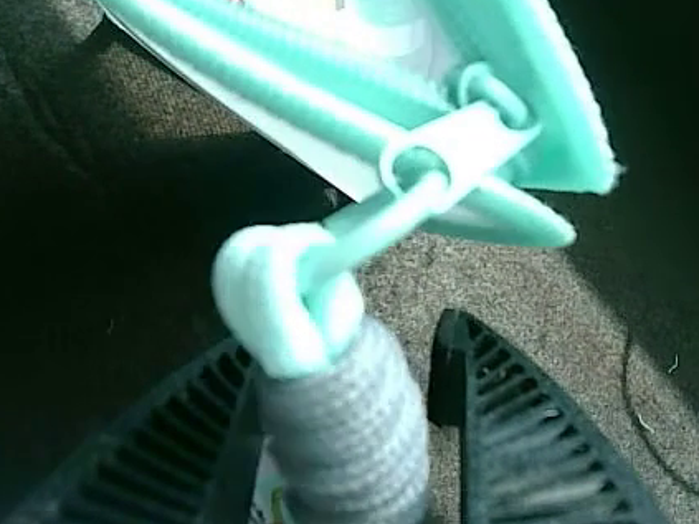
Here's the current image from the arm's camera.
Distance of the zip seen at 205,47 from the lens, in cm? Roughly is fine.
around 9 centimeters
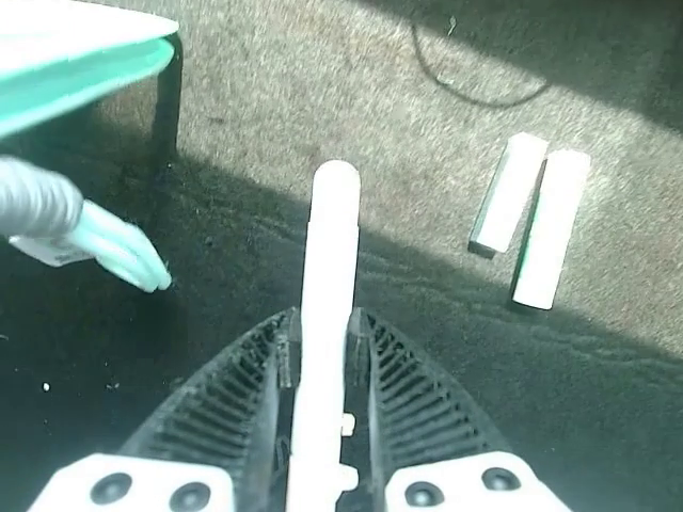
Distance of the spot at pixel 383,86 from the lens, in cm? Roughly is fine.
around 27 centimeters
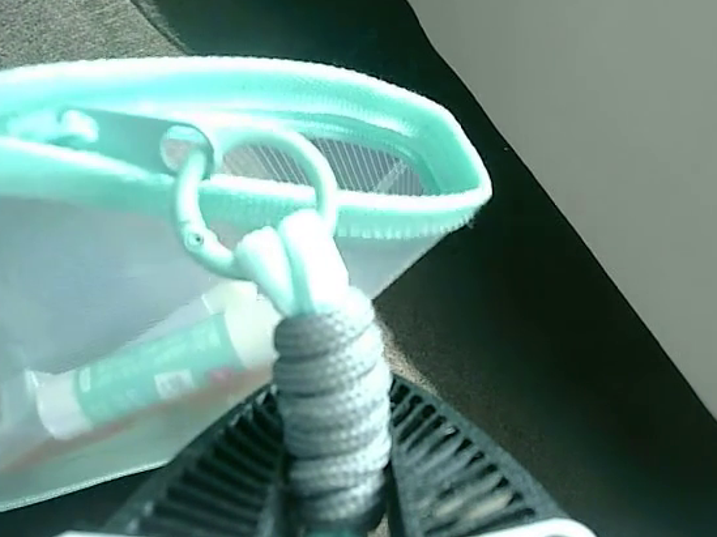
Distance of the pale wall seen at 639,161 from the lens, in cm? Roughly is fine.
around 36 centimeters
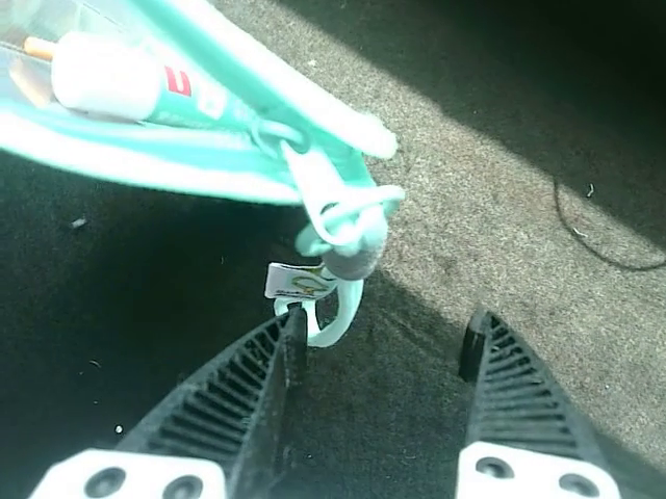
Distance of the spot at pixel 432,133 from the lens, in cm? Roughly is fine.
around 29 centimeters
